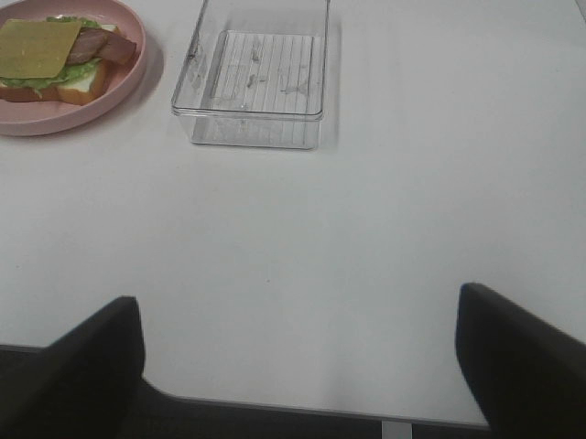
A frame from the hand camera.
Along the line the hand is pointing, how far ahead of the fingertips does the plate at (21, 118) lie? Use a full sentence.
Moving straight along its axis, the tool tip reaches the level of the plate at (21, 118) after 34.5 cm.
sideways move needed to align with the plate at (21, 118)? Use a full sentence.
The horizontal offset in the image from the tool tip to the plate at (21, 118) is 25.2 cm left.
